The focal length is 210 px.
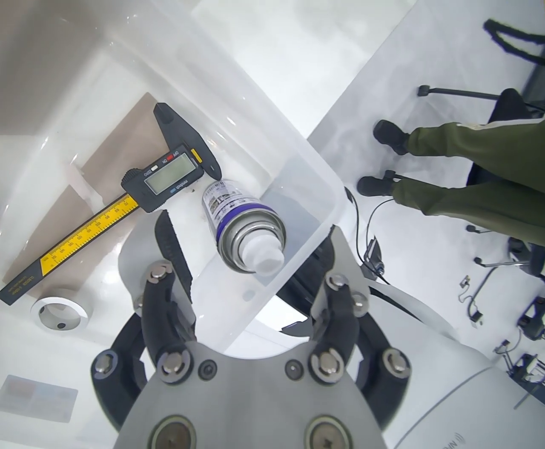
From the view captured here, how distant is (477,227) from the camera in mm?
1641

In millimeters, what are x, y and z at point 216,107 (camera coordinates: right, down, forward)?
(-36, -103, 173)

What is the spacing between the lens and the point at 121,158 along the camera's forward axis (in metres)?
0.164

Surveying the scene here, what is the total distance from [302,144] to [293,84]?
117 mm

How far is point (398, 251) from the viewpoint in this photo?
140.2 cm

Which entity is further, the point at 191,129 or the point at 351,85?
the point at 351,85

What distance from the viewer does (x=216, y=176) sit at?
0.610 feet

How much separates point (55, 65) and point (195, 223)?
0.158m

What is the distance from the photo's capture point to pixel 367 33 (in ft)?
0.610

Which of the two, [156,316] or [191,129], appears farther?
[191,129]

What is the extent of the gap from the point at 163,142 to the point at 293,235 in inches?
5.18

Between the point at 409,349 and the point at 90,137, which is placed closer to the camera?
the point at 90,137

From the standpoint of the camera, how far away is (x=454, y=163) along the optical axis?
130.7cm

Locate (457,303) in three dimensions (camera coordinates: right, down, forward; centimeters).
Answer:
(208.9, 80.3, 200.0)

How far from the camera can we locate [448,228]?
150.8 centimetres

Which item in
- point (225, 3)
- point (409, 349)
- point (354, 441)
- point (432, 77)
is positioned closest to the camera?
point (354, 441)

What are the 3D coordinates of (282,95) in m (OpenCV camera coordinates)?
(0.023, -0.123, 0.186)

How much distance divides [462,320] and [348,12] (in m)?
3.351

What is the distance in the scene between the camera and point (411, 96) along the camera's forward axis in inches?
40.77

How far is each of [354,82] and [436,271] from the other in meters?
1.656

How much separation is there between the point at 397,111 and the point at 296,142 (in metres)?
1.315

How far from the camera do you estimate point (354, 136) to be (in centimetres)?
102.7

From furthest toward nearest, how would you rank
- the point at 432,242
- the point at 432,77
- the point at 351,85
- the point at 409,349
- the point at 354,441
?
1. the point at 432,242
2. the point at 432,77
3. the point at 351,85
4. the point at 409,349
5. the point at 354,441
